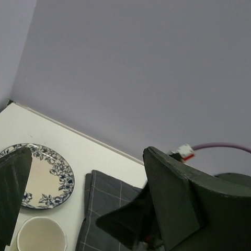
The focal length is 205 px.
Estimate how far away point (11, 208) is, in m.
0.116
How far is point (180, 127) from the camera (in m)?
0.784
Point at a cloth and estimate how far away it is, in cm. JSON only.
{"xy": [104, 204], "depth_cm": 57.8}
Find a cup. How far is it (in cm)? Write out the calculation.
Position in the image: (42, 235)
Opposite edges: (18, 233), (65, 233)
Size in the image = 65 - 18 = 47 px
Physical size ~ 7.8 cm
Depth = focal length * physical size / size in the image = 205 * 7.8 / 47 = 34.0 cm
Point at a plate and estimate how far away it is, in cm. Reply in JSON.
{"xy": [39, 177], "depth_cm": 55.2}
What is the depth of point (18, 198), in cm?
12.7
